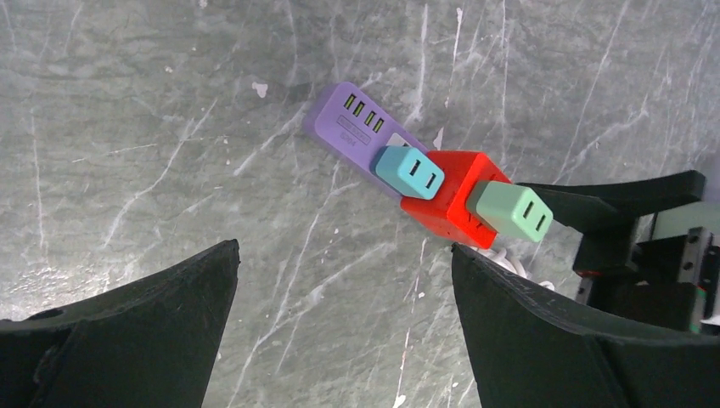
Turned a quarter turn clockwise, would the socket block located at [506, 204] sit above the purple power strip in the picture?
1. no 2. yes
1. no
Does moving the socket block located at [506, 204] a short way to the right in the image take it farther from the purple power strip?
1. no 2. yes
2. yes
